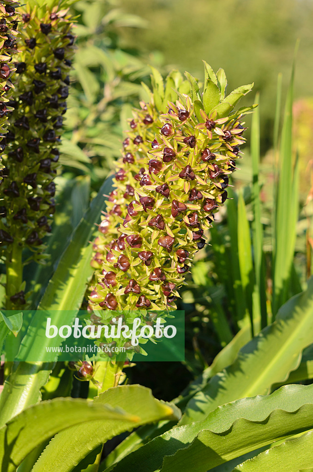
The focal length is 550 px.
The width of the green stem at (14, 274) is 0.5 inches.
distance from the green leaf at (285, 209) to the green stem at (14, 274) is roughly 11.2 inches
Relative to the camera, the green leaf at (285, 209) sits at a depth of 22.2 inches.
The green stem at (14, 274) has a depth from the camera of 17.2 inches.
